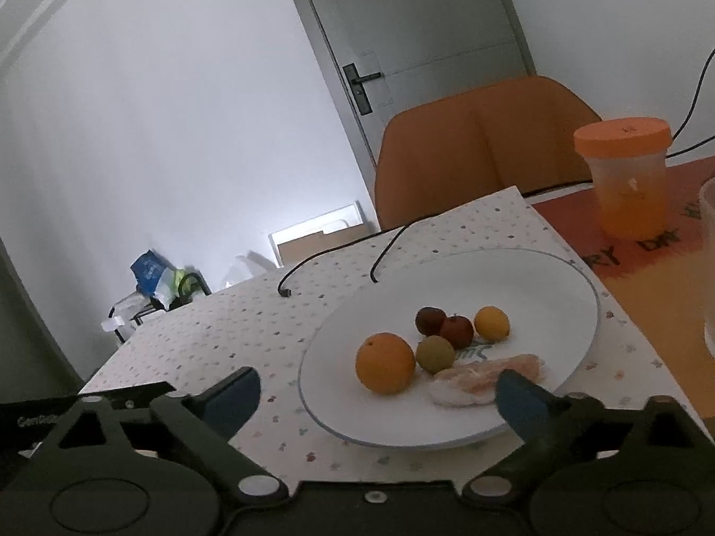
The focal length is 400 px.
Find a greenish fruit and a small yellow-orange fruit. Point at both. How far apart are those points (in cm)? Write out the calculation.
Greenish fruit: pixel (435, 353), depth ≈ 25.1 cm
Small yellow-orange fruit: pixel (491, 321), depth ≈ 26.5 cm
Difference across the image ≈ 4.5 cm
Depth difference = 26.5 - 25.1 = 1.4 cm
Straight-line distance = √(difference across the image² + depth difference²) = √(4.5² + 1.4²) = 4.7 cm
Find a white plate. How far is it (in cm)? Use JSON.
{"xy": [550, 287], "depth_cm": 26.4}
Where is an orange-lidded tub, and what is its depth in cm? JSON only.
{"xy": [624, 171], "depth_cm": 29.2}
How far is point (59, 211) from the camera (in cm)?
183.0
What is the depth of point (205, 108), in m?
1.604
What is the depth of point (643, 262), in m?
0.289
